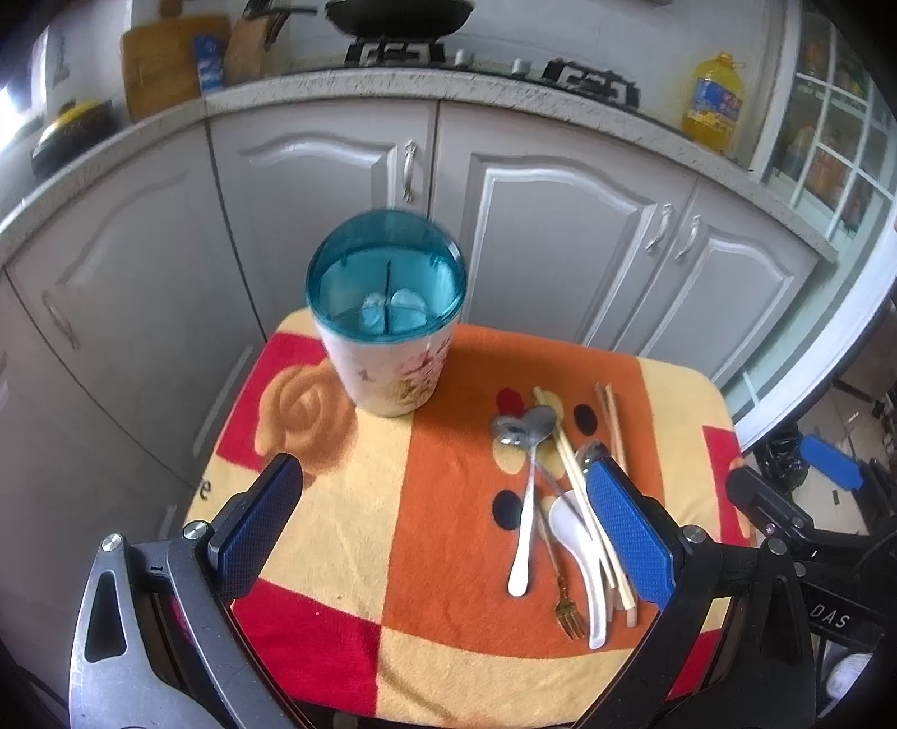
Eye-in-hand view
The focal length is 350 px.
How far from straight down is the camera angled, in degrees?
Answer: 40
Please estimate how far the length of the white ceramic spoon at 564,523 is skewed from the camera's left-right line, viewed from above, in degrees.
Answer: 76
